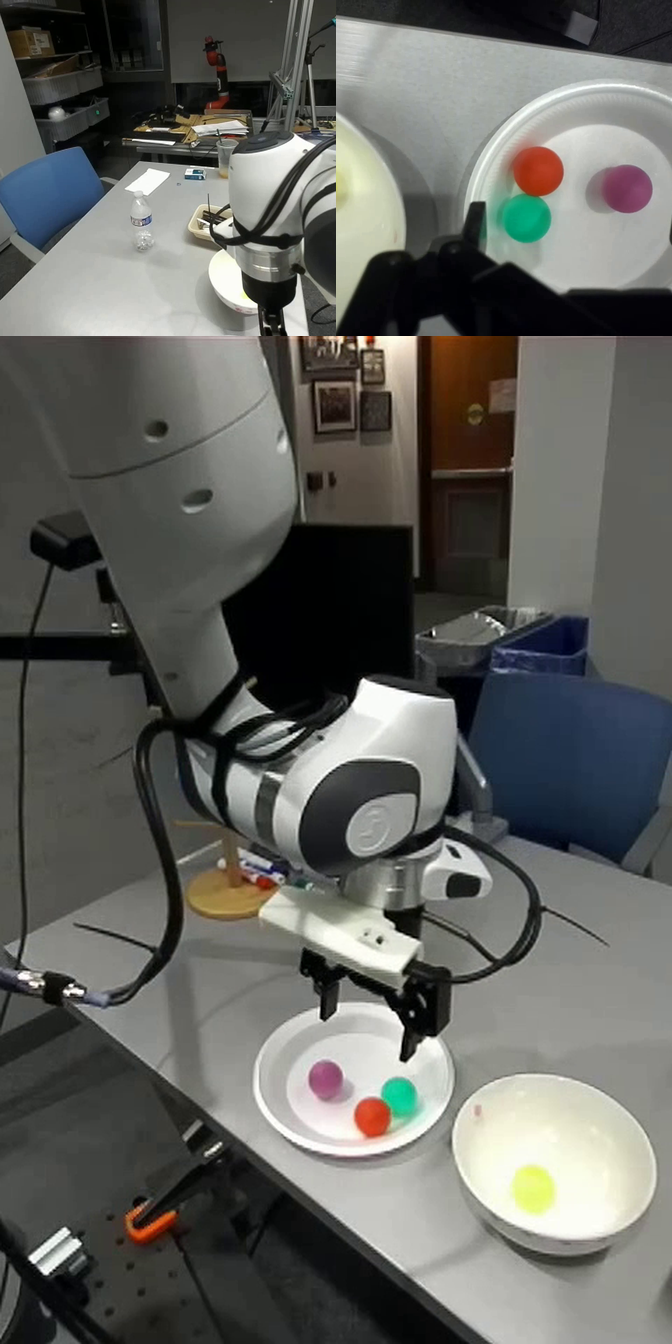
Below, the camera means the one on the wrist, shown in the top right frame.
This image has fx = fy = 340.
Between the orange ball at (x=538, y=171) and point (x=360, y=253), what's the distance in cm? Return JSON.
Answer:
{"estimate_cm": 15.9}
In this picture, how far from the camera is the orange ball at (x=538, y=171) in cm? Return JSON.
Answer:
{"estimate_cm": 27.2}
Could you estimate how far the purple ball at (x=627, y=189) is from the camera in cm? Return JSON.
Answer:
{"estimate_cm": 27.5}
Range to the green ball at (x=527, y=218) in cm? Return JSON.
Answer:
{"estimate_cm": 27.7}
